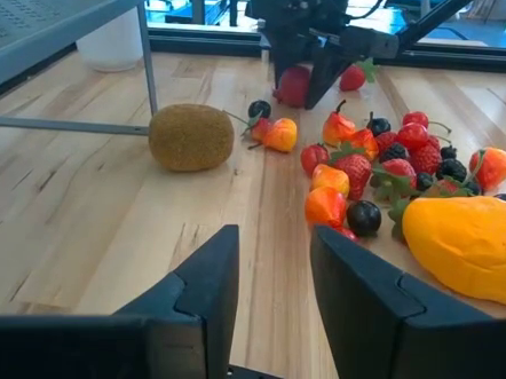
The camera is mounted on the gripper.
Shift needed to aim at the red strawberry @ column 353, row 80, excluding any forward motion? [centimeters] No need to be exact. -> right by 12 cm and up by 1 cm
Left of the end effector or right of it, where's the knobbly blackberry @ column 452, row 168? -> right
How far is it, along the gripper's heading, from the fingertips to the red strawberry @ column 353, row 80? [centimeters] No need to be exact. -> about 39 cm
How far must the end effector move forward until its tips are level with the knobbly blackberry @ column 452, row 168? [centimeters] No need to be exact. -> about 20 cm
